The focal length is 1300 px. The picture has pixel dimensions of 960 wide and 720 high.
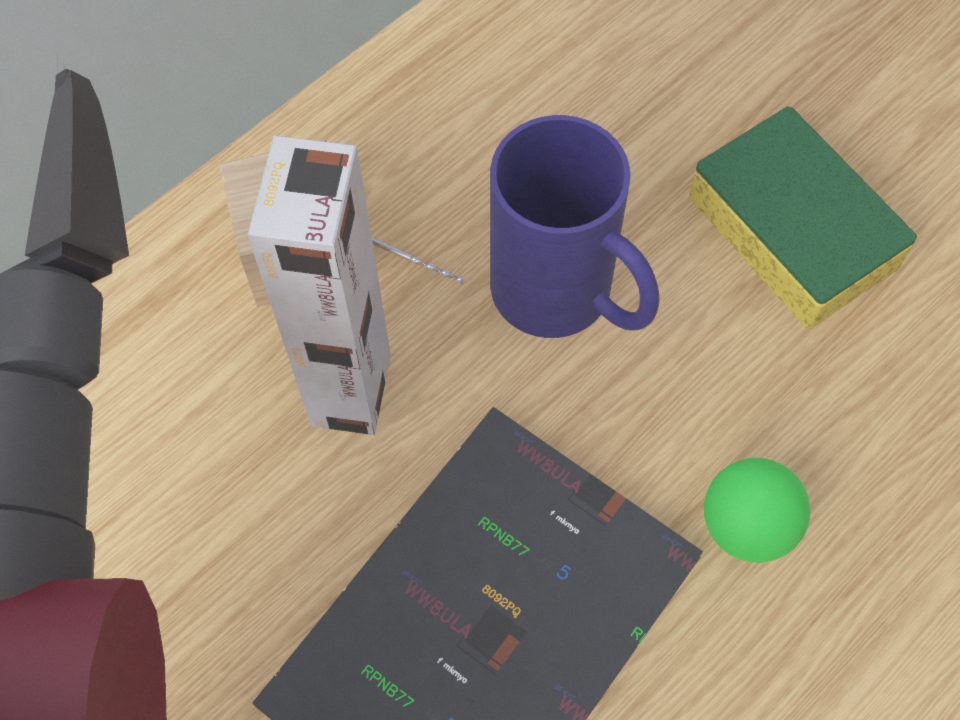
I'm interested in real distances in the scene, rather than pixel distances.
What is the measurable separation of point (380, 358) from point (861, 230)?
0.273 metres

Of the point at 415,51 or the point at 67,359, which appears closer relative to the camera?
the point at 67,359

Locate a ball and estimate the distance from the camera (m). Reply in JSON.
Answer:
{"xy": [757, 510], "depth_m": 0.630}

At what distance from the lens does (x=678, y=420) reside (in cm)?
70.5

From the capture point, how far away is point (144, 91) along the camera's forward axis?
4.108 feet

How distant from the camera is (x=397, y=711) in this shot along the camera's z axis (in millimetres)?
629

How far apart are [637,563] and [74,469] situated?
11.89 inches

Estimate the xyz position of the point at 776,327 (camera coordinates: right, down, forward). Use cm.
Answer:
(16.6, -1.8, 72.8)

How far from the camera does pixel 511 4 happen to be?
2.712 ft

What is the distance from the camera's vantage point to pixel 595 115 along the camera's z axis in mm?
790

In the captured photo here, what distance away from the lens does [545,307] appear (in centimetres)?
69.3

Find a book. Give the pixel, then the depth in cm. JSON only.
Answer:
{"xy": [490, 596], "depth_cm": 65.3}

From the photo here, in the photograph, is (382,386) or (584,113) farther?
(584,113)

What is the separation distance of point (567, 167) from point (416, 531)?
0.207 meters

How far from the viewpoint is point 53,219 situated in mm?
474

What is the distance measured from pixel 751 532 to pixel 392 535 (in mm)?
181

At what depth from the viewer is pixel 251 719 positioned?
2.097 feet

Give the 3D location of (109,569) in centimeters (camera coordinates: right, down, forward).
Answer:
(-19.2, 10.8, 67.2)

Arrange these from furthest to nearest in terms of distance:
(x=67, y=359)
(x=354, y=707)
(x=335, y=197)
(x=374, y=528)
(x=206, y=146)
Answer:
(x=206, y=146), (x=374, y=528), (x=354, y=707), (x=335, y=197), (x=67, y=359)
